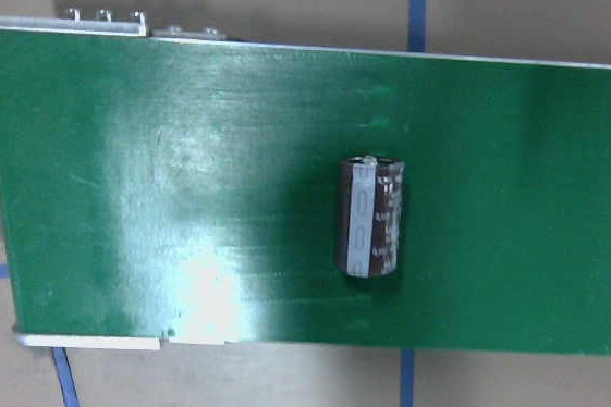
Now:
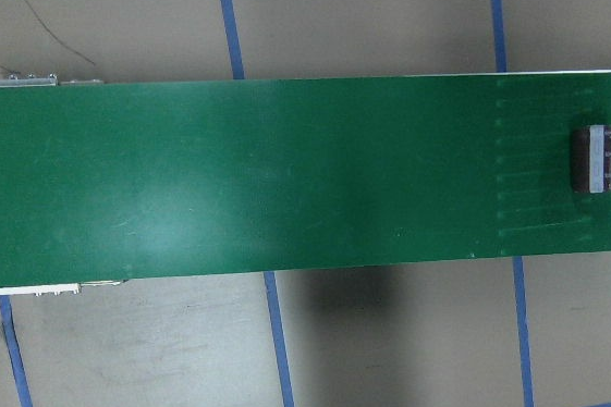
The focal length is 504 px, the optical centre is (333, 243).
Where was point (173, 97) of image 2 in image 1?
[335, 75]
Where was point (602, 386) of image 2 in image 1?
out of view
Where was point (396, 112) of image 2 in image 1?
out of view
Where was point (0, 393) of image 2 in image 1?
out of view
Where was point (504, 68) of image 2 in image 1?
out of view
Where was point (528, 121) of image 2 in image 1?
out of view
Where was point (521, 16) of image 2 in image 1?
out of view
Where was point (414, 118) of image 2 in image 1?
out of view
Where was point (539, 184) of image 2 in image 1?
out of view
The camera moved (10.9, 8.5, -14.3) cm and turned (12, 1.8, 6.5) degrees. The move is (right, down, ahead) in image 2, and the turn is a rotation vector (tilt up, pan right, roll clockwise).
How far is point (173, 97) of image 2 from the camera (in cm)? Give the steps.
Match in image 1: (335, 75)
Lens distortion: small
Corrected for the turn = (335, 75) rotated by (-12, -1.8, -6.5) degrees = (307, 188)
Shift in x = 307 − 173 = 134 px
Pixels from centre = 307 − 333 = -26 px
Depth = (focal length × move right − pixels from centre × move ahead) ÷ shift = (504 × 10.9 − (-26) × (-14.3)) ÷ 134 = (5493.6 − 371.8) ÷ 134 = 5121.8 ÷ 134 = 38.2 cm
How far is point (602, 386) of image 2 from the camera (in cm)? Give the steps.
Match in image 1: out of view, so can't triangulate
Depth ≈ 52.3 cm
